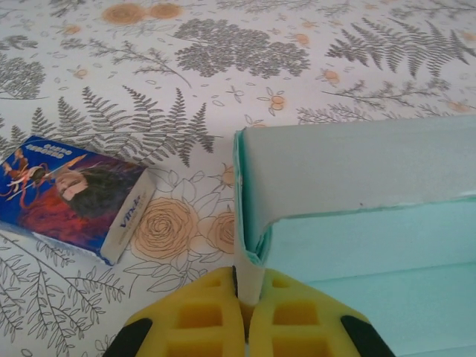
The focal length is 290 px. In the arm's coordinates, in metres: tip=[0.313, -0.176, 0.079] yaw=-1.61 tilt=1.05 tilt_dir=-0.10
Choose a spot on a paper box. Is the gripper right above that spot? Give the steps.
Paper box: pixel (76, 197)
Going straight down, the gripper lands at: (246, 284)
Error right in the picture ≈ -0.082 m
Error up in the picture ≈ 0.052 m
Picture right, in the arm's axes = (cos(yaw), sin(yaw)) = (cos(-1.61), sin(-1.61)) = (-0.039, -0.999)
Picture up, in the arm's axes = (-sin(yaw), cos(yaw)) = (0.999, -0.039)
Move = error right × picture right + error up × picture up = -0.082 × (-0.039, -0.999) + 0.052 × (0.999, -0.039) = (0.055, 0.080) m
Goal = tip + move = (0.313, -0.176) + (0.055, 0.080) = (0.368, -0.096) m
Distance to move = √(0.055² + 0.080²) = 0.097 m
Lined up (within 0.02 m)? 0.097 ≥ 0.02, so no
